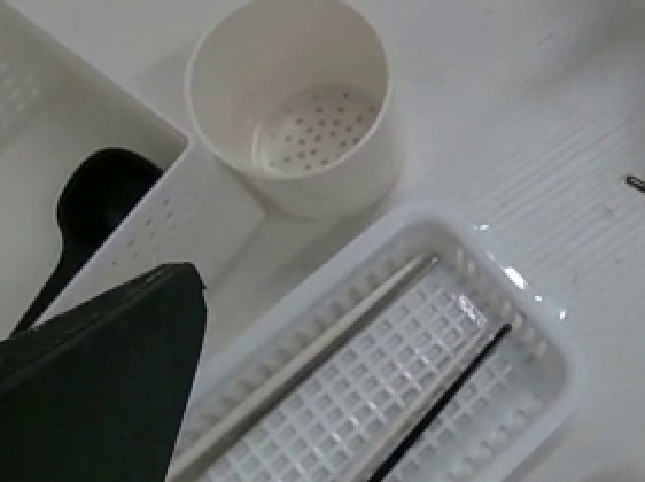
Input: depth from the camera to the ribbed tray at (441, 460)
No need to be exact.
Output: 37 cm
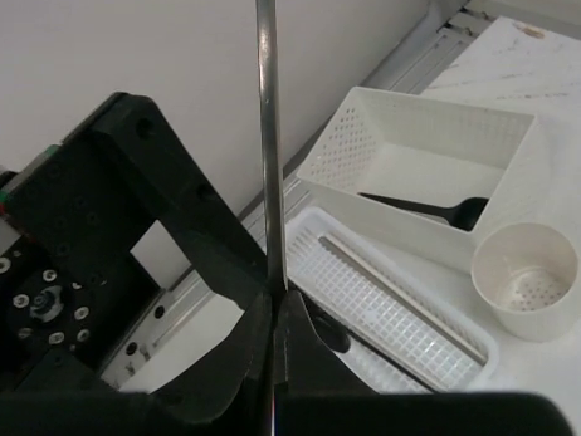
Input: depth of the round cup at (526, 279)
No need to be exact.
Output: 44 cm
